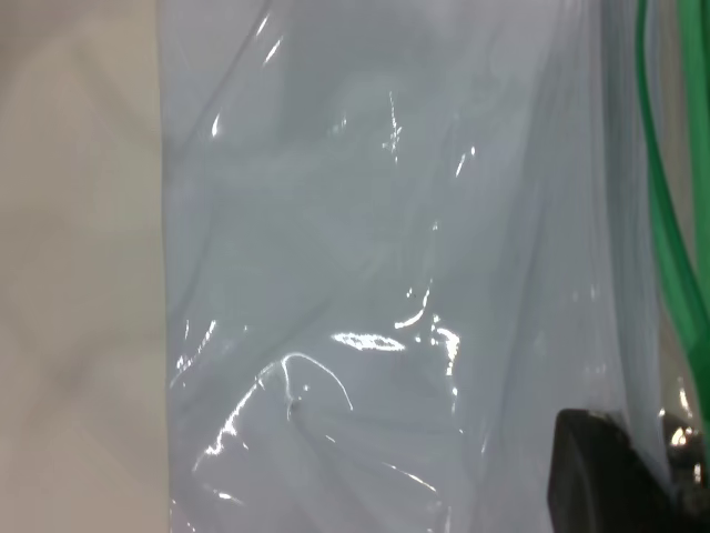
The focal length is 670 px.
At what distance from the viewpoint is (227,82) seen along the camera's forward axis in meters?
0.293

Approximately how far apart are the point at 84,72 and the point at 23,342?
13.7 centimetres

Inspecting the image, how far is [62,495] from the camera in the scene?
0.958 feet

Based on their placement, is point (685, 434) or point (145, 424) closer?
point (685, 434)

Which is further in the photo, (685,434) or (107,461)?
(107,461)

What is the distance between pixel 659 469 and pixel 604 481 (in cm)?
2.1

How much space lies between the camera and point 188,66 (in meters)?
0.307

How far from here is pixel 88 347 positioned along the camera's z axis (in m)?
0.304

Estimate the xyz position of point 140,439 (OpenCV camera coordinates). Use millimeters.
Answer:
(-86, 69, 279)

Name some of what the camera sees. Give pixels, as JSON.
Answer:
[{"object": "green strip", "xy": [666, 222]}]

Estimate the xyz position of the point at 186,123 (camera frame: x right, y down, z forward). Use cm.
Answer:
(-7.2, -6.6, 30.0)

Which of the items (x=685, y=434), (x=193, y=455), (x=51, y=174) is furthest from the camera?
(x=51, y=174)

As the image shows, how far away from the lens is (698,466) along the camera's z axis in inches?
4.05

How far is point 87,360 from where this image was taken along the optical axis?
0.303 metres

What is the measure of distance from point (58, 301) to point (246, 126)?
4.91 inches

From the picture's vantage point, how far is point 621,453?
0.105 meters

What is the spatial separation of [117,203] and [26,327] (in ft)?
0.250

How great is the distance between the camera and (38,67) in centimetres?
36.2
